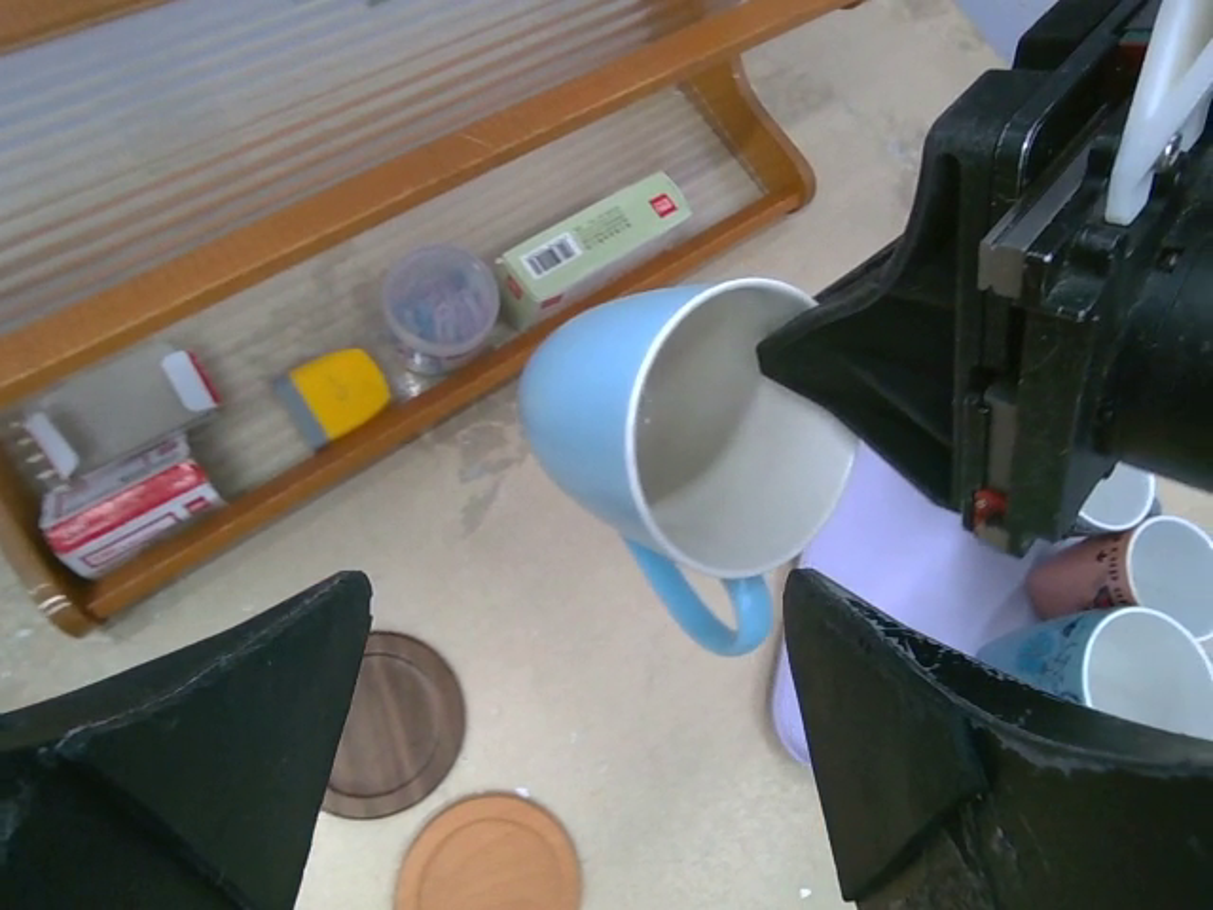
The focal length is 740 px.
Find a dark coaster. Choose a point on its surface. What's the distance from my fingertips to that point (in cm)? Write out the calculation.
Where the fingertips would meet: at (575, 585), depth ≈ 14.8 cm
Dark coaster: at (402, 740), depth ≈ 37.1 cm
Ahead = object depth − fingertip depth = 37.1 − 14.8 = 22.3 cm
Right of the fingertips ≈ -10.0 cm
Down from the fingertips ≈ 11.6 cm
Total distance = √(ahead² + right² + down²) = √(22.3² + (-10.0)² + 11.6²) = 27.1 cm
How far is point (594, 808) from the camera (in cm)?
38.7
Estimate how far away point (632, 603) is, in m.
0.42
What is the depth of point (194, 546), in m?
0.35
